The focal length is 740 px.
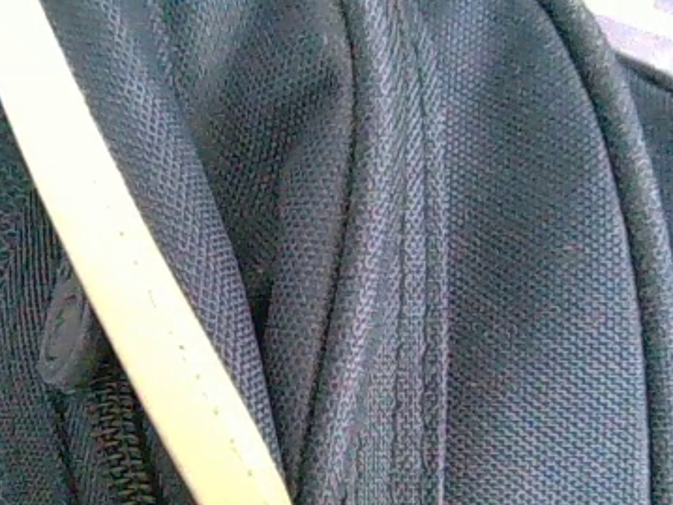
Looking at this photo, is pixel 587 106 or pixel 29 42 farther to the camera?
pixel 587 106

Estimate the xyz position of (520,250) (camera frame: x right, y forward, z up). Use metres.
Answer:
(0.025, 0.101, 0.000)

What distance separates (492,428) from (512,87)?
48 mm

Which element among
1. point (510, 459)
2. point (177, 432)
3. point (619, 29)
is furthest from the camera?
point (619, 29)

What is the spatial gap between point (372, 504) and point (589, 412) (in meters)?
0.03

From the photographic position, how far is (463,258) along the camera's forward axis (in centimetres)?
10.2

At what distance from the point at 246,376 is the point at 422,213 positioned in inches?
1.26

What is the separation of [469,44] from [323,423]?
6.0cm

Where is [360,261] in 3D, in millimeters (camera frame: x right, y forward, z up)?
(3, 81, -1)

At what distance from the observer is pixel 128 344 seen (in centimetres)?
7.0

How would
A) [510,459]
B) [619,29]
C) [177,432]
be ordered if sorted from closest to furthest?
[177,432]
[510,459]
[619,29]

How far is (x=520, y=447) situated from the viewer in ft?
0.31

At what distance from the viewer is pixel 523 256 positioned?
101mm

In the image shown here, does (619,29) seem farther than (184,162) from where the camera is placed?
Yes

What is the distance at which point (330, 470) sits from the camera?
0.08 meters

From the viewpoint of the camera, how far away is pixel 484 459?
9.4 centimetres

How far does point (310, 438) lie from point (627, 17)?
0.51m

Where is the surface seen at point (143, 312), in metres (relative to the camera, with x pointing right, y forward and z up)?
(-0.019, 0.071, -0.006)

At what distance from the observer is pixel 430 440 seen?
88 mm

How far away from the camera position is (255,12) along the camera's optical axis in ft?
0.32

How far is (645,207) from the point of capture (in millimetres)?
104

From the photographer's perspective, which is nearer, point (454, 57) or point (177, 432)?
point (177, 432)
